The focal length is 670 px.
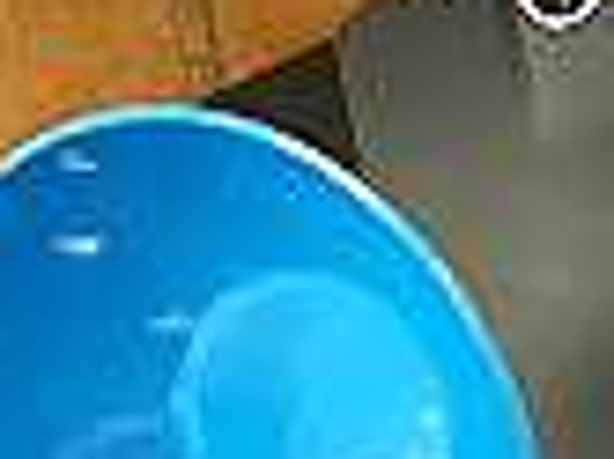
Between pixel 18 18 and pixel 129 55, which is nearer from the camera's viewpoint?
pixel 129 55

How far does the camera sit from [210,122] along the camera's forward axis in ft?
0.468

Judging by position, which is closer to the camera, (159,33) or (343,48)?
(343,48)

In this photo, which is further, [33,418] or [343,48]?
[343,48]

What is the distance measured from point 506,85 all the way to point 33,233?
36.1 cm

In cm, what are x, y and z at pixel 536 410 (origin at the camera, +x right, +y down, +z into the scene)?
(15.1, 12.0, 42.1)

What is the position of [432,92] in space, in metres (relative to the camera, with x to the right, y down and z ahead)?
(0.092, -0.100, 0.484)

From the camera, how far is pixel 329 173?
13.1cm

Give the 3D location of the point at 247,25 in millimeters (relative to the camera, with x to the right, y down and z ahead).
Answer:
(-73, -264, 904)

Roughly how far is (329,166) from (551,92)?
0.355 m

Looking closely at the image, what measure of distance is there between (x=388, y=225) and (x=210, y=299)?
0.079 m

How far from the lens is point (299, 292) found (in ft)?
0.608

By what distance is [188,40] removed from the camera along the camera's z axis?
953 mm

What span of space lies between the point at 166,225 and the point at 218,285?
0.023m

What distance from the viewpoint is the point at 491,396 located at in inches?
5.22

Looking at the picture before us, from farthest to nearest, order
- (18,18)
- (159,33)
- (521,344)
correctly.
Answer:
(18,18), (159,33), (521,344)

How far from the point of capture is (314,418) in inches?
7.09

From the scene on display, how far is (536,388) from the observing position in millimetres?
423

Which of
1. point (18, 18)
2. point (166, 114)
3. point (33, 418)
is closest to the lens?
point (166, 114)

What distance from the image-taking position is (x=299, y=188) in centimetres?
15.6

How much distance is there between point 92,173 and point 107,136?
0.013 metres

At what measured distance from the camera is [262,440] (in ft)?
0.617

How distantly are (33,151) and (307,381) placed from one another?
3.36 inches
